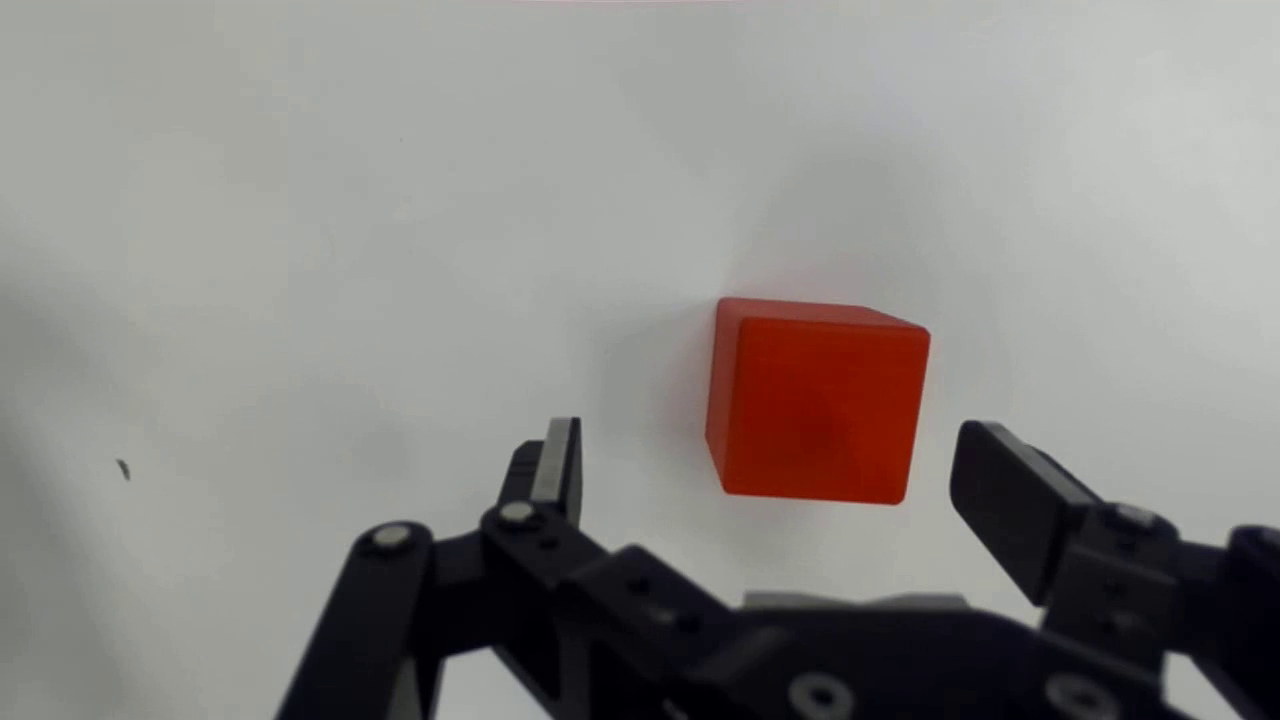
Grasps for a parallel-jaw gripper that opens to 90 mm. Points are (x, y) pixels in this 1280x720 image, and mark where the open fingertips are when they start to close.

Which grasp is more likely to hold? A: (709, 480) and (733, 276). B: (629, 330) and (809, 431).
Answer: A

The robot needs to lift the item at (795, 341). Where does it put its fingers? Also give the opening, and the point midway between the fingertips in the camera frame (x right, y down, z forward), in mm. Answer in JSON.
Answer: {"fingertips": [[784, 507], [805, 258]], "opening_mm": 80, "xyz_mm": [51, 9, 212]}

